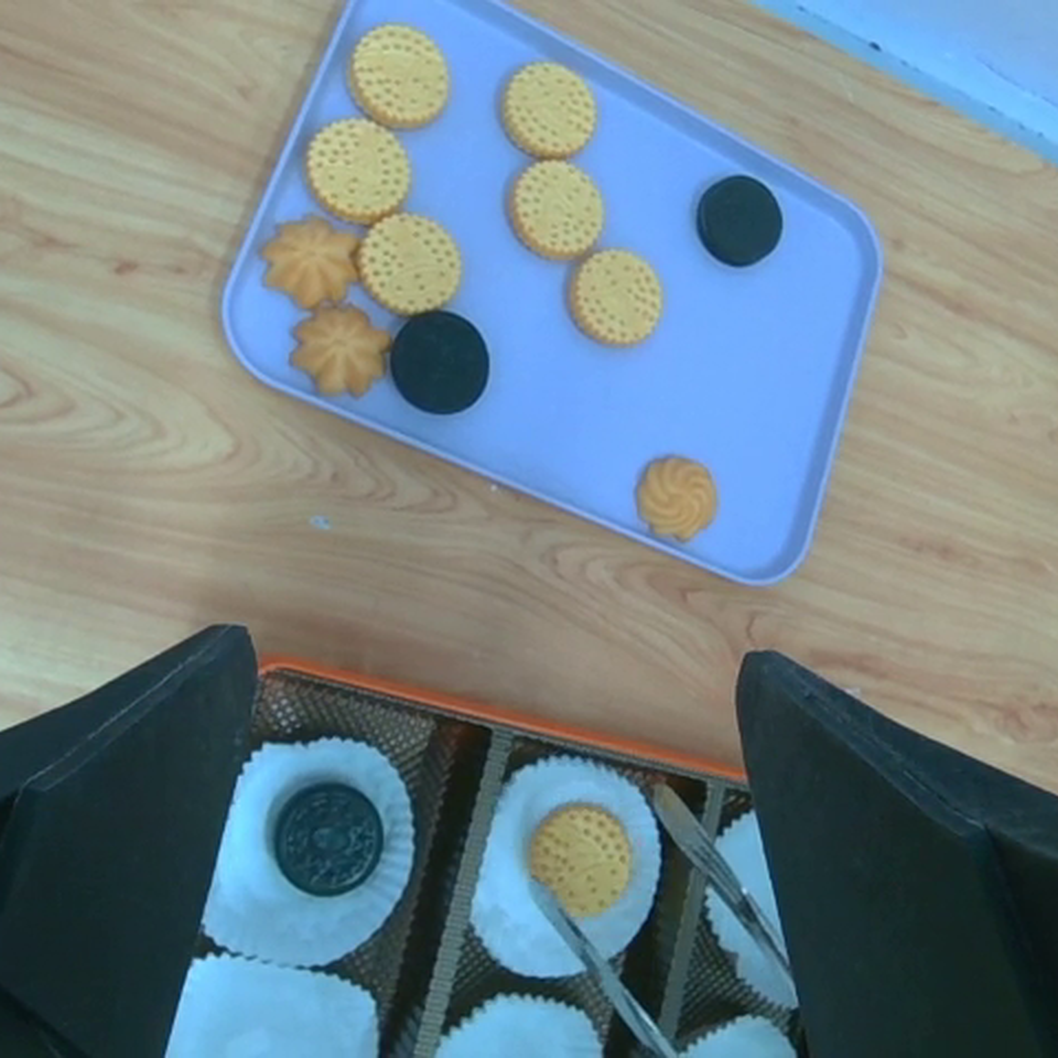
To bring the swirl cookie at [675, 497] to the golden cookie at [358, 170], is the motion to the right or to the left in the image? left
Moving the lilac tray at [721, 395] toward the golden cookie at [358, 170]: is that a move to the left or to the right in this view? left
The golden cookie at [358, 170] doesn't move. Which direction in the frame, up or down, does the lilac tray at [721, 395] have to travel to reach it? up
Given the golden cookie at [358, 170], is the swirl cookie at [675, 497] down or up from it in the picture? down
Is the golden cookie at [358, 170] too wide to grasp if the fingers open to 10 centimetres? no
